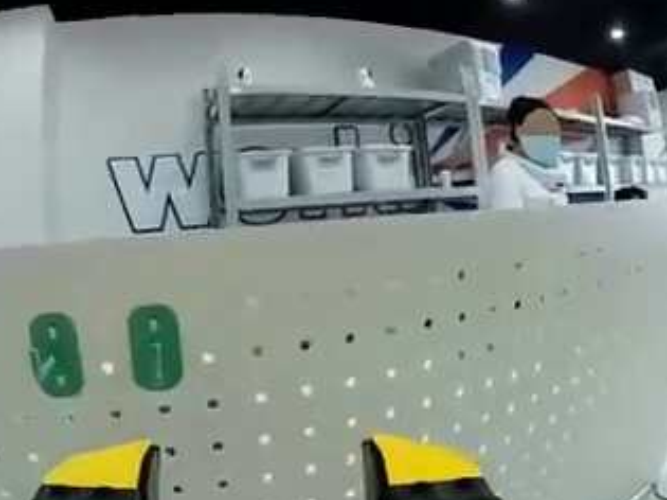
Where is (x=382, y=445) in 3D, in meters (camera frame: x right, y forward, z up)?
(0.014, 0.105, -0.049)

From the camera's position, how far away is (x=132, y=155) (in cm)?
240.1

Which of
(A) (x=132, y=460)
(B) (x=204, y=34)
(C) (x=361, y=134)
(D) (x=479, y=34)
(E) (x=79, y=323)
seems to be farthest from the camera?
(D) (x=479, y=34)

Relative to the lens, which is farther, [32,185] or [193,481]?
[32,185]

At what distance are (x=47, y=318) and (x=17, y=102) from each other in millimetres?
2452

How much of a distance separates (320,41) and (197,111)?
1.007 metres

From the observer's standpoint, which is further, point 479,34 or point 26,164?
point 479,34

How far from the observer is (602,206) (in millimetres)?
329

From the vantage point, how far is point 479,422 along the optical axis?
0.285m

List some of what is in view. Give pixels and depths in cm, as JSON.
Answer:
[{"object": "white perforated pegboard panel", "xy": [411, 352], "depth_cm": 26.0}]

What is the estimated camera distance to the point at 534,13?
3.285m

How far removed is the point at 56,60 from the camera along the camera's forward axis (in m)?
2.144

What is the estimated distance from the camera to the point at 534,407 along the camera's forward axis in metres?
0.307

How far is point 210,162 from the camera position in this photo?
257.7cm

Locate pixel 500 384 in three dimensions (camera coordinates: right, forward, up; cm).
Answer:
(12.0, 29.0, -9.3)

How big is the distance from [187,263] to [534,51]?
4518 mm

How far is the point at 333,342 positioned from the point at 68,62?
2.810m

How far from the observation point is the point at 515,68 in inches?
139.38
